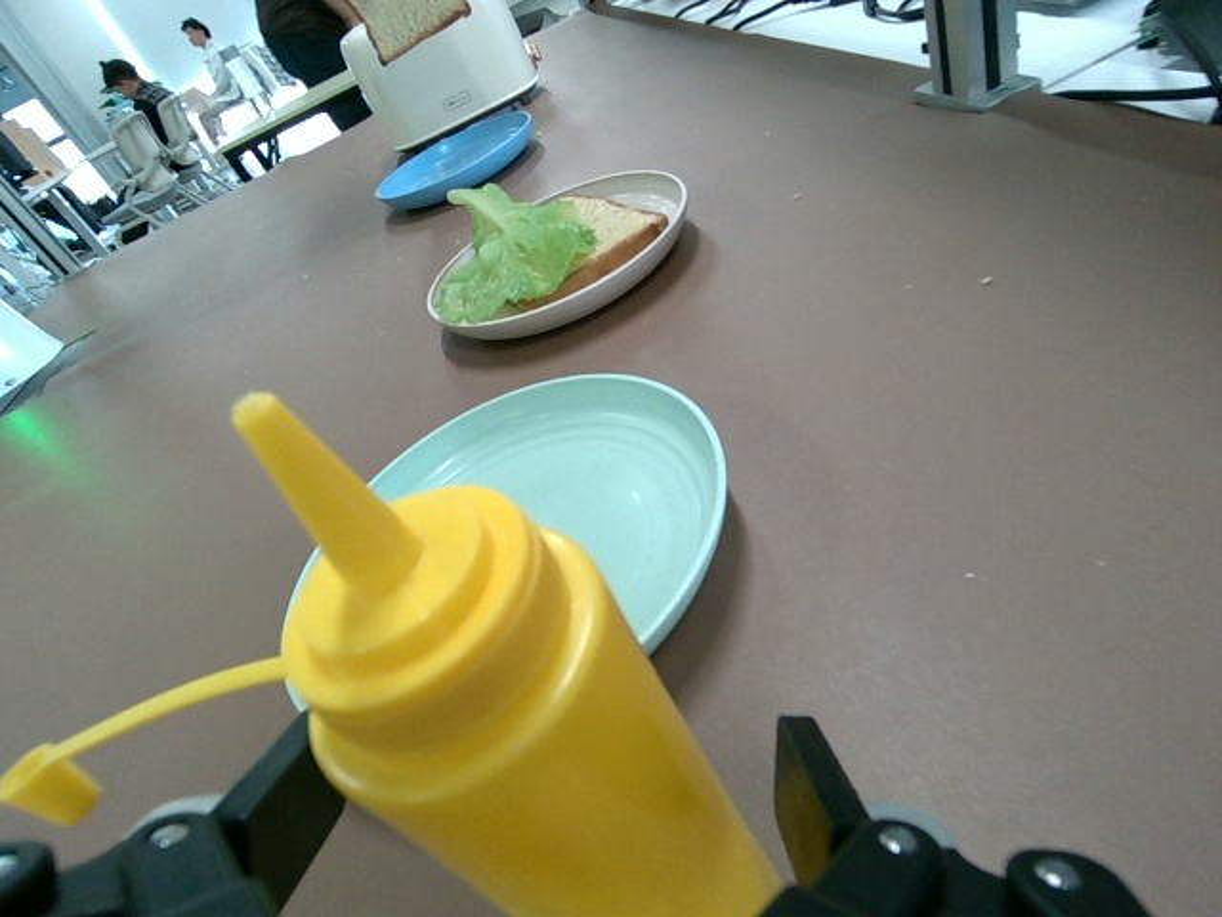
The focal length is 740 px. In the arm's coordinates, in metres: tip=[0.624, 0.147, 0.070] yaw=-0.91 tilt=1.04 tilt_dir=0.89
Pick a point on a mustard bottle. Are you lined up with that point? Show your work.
Mustard bottle: pixel (493, 711)
Where the gripper would land, going straight down: (674, 856)
Error right in the image ≈ 0.023 m, ignoring height (the point only appears left of the landing spot because of the viewpoint)
Error up in the image ≈ -0.039 m, ignoring height (the point only appears above the landing spot because of the viewpoint)
Image right, in the arm's axes = (cos(yaw), sin(yaw)) = (cos(-0.91), sin(-0.91)) = (0.614, -0.790)
Image up, in the arm's axes = (-sin(yaw), cos(yaw)) = (0.790, 0.614)
Move = error right * image right + error up * image up = 0.023 * (0.614, -0.790) + (-0.039) * (0.790, 0.614) = (-0.017, -0.042) m
New position = tip + move = (0.624, 0.147) + (-0.017, -0.042) = (0.607, 0.105) m
Length of the move = sqrt((-0.017)^2 + (-0.042)^2) = 0.045 m
Lined up (within 0.02 m)? 0.045 >= 0.02, so no
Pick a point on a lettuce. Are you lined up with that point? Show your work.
Lettuce: pixel (527, 243)
Where the gripper would land, going straight down: (674, 856)
Error right in the image ≈ -0.054 m
Error up in the image ≈ 0.374 m
Image right, in the arm's axes = (cos(yaw), sin(yaw)) = (cos(-0.91), sin(-0.91)) = (0.614, -0.790)
Image up, in the arm's axes = (-sin(yaw), cos(yaw)) = (0.790, 0.614)
Move = error right * image right + error up * image up = -0.054 * (0.614, -0.790) + 0.374 * (0.790, 0.614) = (0.262, 0.272) m
New position = tip + move = (0.624, 0.147) + (0.262, 0.272) = (0.886, 0.419) m
Length of the move = sqrt(0.262^2 + 0.272^2) = 0.378 m
Lined up (within 0.02 m)? 0.378 >= 0.02, so no
